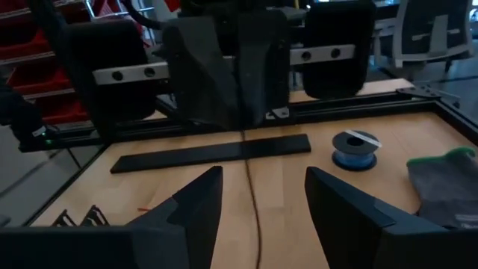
### If you faced the camera, which of your ears, left or right, would be farther from the grey cloth at (444,175)?
right

### Hit the grey cloth at (444,175) from its right side, as seen in the image: would it move toward the picture's middle?
yes

